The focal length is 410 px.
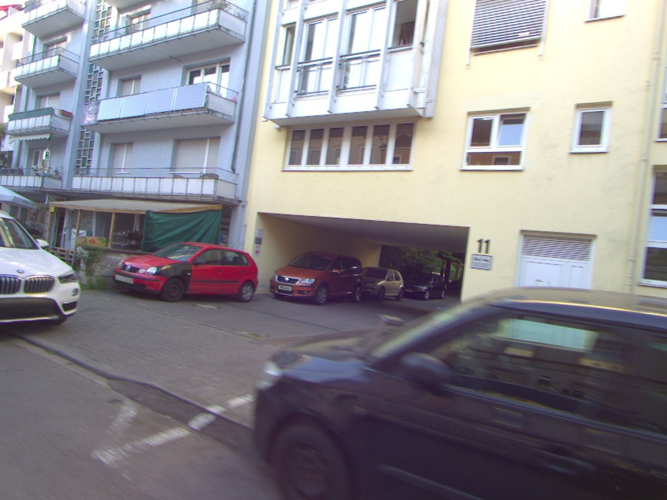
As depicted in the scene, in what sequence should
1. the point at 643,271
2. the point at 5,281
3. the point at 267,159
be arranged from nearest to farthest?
the point at 5,281 → the point at 643,271 → the point at 267,159

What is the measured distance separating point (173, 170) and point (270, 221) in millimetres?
5107

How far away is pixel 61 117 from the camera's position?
66.5 feet

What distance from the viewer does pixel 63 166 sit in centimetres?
2070

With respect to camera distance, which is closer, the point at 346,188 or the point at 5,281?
the point at 5,281

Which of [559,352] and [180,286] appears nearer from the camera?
[559,352]

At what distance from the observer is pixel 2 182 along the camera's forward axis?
872 inches

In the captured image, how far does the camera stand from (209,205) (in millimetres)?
13856

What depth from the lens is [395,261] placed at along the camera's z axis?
2325 centimetres

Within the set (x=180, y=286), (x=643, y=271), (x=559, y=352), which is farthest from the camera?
(x=180, y=286)

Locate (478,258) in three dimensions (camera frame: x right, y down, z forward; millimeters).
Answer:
(3460, 183, 9671)

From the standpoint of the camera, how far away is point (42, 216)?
25.0 metres

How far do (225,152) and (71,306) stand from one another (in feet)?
31.6

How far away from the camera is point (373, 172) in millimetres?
11453

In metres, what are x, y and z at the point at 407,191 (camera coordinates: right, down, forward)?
(1.96, -1.50, 10.89)

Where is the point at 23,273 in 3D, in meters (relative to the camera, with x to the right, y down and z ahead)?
(-3.95, 0.30, 5.38)

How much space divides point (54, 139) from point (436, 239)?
65.1 feet

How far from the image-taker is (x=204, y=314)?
879cm

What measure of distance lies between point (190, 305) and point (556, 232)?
28.2 ft

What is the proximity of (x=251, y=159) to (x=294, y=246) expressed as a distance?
11.2 ft

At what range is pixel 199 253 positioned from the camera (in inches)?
416

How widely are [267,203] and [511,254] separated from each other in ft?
25.0
